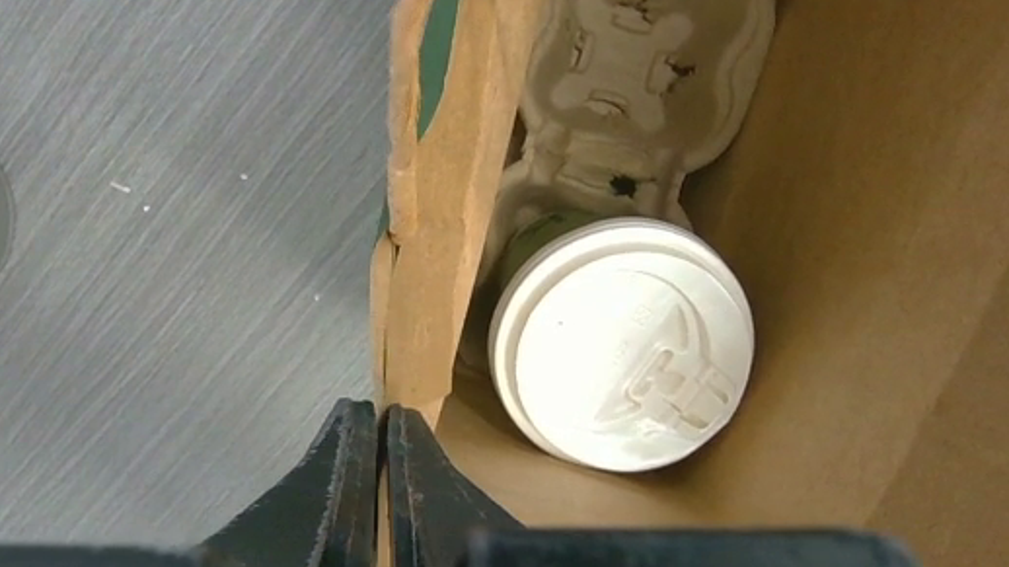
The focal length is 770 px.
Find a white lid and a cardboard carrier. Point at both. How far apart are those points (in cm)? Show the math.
White lid: pixel (620, 336), depth ≈ 25.2 cm
Cardboard carrier: pixel (858, 205), depth ≈ 23.0 cm
Difference in the image plane ≈ 7.7 cm
Depth difference = 25.2 - 23.0 = 2.2 cm
Total distance = √(difference in the image plane² + depth difference²) = √(7.7² + 2.2²) = 8.0 cm
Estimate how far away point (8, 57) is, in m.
0.398
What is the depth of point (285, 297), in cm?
40.7
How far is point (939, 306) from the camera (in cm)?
18.8
